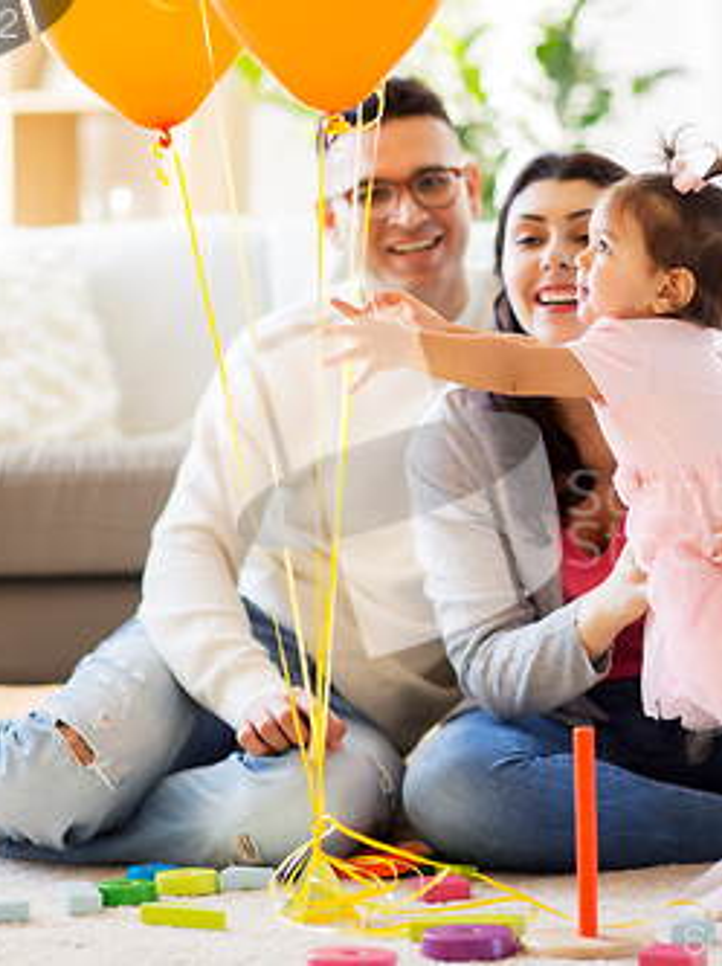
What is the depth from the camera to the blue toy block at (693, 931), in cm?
99.7
